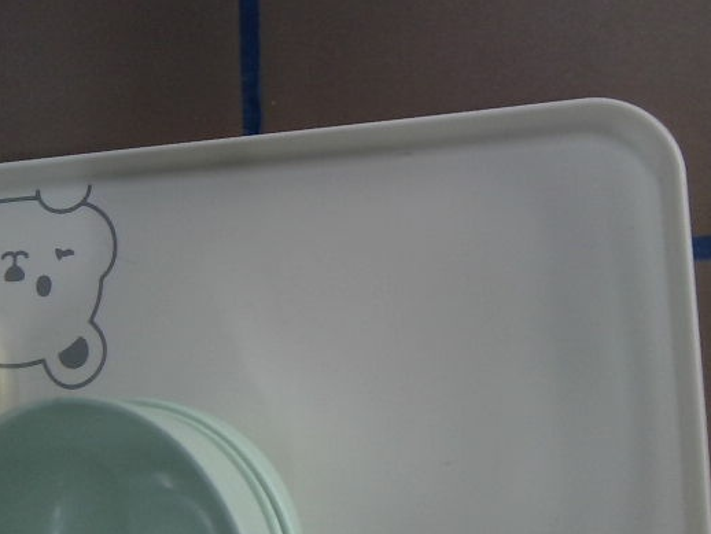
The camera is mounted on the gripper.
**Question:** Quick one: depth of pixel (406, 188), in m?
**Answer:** Depth: 0.282 metres.

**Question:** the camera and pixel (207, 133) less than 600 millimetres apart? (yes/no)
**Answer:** yes

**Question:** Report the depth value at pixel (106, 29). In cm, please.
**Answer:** I'd estimate 31.6 centimetres.

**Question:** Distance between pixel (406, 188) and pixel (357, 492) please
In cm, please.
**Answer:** Roughly 13.3 centimetres in a straight line.

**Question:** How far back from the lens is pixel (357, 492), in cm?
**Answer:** Its depth is about 27.3 centimetres.

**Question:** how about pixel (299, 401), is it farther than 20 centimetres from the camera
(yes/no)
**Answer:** yes

